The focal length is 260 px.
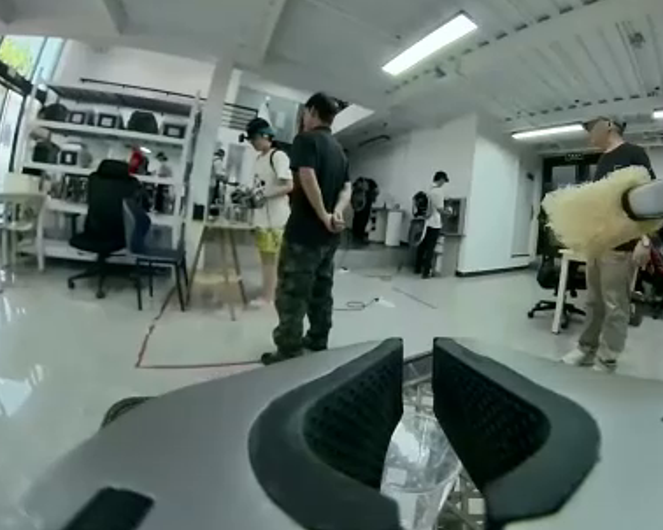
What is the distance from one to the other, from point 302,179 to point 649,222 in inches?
52.99

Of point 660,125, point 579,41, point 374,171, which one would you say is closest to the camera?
point 579,41

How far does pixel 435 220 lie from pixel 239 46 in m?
3.71

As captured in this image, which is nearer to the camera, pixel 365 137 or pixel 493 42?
pixel 493 42

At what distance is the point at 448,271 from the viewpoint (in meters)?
4.06

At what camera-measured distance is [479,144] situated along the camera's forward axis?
3.42 meters

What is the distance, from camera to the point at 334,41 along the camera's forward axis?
244.1 centimetres

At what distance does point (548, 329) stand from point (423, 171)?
135.10 inches

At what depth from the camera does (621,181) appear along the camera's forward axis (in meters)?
0.11

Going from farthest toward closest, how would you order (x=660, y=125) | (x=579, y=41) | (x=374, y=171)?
1. (x=374, y=171)
2. (x=660, y=125)
3. (x=579, y=41)

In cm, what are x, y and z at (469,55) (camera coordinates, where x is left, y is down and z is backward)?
(-134.9, -226.0, -201.2)

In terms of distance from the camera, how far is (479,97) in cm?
289.3

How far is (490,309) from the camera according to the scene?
2.51 metres

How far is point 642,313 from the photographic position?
1.75 meters

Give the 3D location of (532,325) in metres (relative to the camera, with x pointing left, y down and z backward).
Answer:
(-1.793, 0.658, -2.015)

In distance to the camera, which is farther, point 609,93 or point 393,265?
point 393,265

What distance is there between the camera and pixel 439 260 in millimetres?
4163

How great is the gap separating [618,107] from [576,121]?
651 millimetres

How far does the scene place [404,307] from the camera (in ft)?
8.55

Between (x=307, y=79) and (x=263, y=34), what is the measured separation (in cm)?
99.8

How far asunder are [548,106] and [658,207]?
4389 mm

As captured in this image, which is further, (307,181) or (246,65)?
(246,65)

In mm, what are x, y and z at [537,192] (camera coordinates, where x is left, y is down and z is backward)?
(-4220, -1412, -4235)
